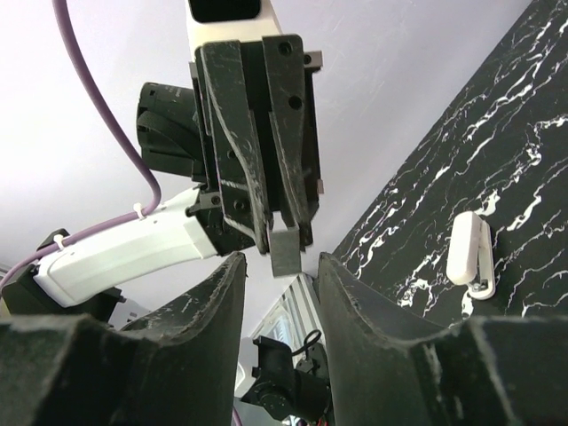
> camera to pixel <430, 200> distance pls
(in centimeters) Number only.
56.3
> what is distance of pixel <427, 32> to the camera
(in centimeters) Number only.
62.6
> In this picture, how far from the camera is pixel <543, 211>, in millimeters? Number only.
395
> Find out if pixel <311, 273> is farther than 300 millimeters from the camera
yes
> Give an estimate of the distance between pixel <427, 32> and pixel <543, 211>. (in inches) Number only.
15.9
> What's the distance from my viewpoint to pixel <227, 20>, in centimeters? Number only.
21.0
